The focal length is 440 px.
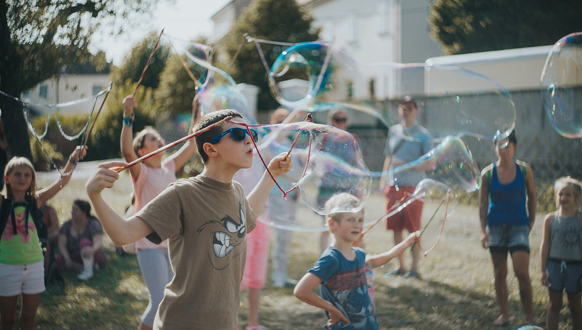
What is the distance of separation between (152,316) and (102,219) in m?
1.36

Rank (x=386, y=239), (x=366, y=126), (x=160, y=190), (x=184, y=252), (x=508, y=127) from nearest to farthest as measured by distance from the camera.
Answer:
(x=184, y=252)
(x=160, y=190)
(x=508, y=127)
(x=386, y=239)
(x=366, y=126)

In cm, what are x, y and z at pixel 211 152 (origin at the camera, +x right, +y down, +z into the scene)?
(-35, -6, 193)

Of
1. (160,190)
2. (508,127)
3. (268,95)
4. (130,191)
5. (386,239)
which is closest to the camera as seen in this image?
(160,190)

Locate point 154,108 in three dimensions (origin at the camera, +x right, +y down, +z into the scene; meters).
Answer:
(-3.73, -1.54, 11.91)

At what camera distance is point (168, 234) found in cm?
174

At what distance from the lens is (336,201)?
2580 millimetres

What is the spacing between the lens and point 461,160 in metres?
3.61

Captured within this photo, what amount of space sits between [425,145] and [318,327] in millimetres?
2322

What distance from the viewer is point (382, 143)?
38.5ft

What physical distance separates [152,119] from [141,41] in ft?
20.5

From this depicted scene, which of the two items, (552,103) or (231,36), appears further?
(231,36)

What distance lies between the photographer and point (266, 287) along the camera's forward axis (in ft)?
14.9

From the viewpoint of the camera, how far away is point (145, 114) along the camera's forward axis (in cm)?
1114

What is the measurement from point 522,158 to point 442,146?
5.76 metres

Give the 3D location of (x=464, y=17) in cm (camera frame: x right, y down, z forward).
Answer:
(625, -534, 1573)

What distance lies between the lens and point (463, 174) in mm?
3578

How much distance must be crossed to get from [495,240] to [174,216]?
8.61ft

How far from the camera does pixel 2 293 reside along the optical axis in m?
2.91

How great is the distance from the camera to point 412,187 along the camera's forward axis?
392 cm

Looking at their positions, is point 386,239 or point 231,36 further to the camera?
point 231,36

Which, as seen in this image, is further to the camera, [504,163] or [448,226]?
[448,226]

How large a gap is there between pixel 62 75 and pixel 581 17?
14548mm
